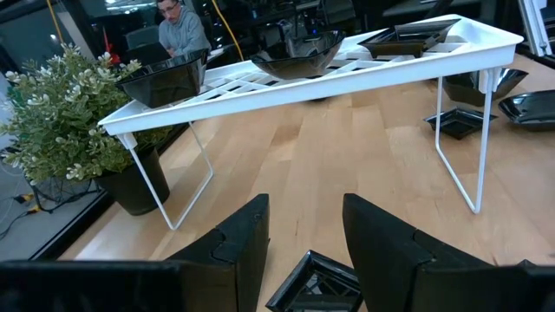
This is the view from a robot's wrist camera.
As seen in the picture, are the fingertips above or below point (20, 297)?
Above.
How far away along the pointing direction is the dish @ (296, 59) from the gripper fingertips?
139 millimetres.
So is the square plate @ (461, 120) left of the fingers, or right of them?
Right.
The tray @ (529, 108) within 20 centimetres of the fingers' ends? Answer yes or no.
No.
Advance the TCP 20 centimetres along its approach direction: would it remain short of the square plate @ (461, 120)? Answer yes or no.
Yes.
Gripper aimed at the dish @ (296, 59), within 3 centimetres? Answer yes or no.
No.
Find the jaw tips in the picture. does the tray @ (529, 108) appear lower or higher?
Higher.
